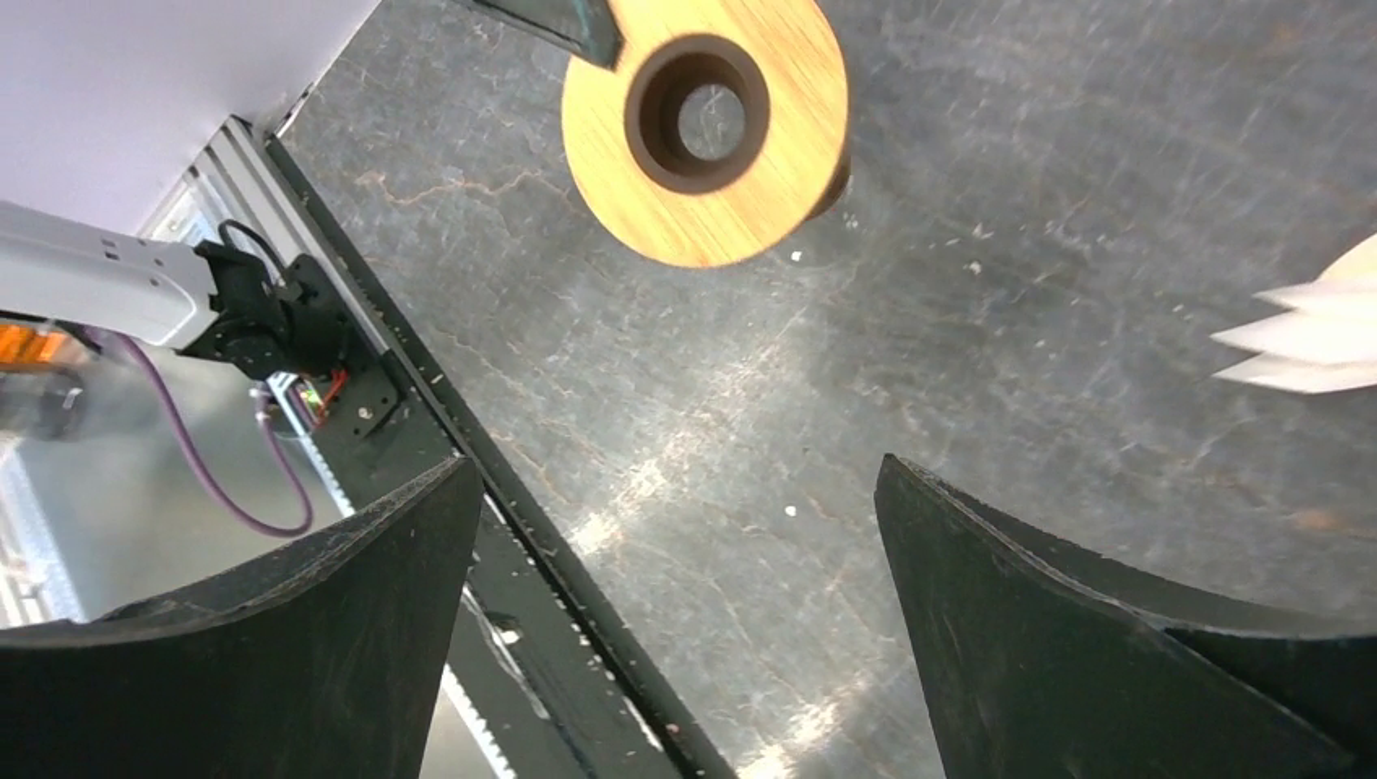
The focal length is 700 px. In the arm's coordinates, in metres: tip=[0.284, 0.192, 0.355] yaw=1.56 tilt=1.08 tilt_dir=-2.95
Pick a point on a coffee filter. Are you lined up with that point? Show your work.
Coffee filter: at (1307, 333)
Going straight down, the gripper lands at: (865, 494)
Gap right in the image ~ 0.236 m
Gap up in the image ~ 0.079 m
Image right, in the arm's axes = (cos(yaw), sin(yaw)) = (cos(1.56), sin(1.56)) = (0.011, 1.000)
Image up, in the arm's axes = (-sin(yaw), cos(yaw)) = (-1.000, 0.011)
Move = gap right * image right + gap up * image up = 0.236 * (0.011, 1.000) + 0.079 * (-1.000, 0.011) = (-0.076, 0.237) m
Goal = tip + move = (0.284, 0.192) + (-0.076, 0.237) = (0.208, 0.429) m
Distance to move = sqrt((-0.076)**2 + 0.237**2) = 0.249 m
Lined up (within 0.02 m)? 0.249 >= 0.02, so no
